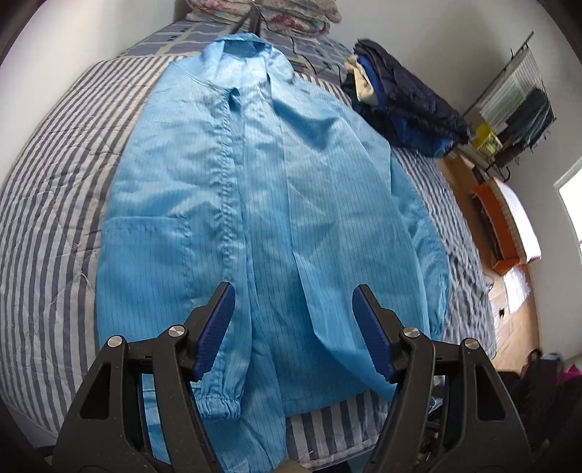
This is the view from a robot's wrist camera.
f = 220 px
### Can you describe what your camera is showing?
My camera shows a blue garment spread out on a bed with striped bedding, with dark gripper fingers in the foreground and some dark items by the far edge of the bed.

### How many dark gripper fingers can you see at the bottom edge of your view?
I can see two dark gripper fingers at the bottom edge.

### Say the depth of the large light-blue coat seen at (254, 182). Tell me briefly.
The depth is 10 inches.

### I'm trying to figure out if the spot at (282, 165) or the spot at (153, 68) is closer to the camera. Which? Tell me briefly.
Looks like the spot at (282, 165).

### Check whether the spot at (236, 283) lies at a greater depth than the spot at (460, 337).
No.

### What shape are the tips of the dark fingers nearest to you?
They are pointed, tapering to narrow tips.

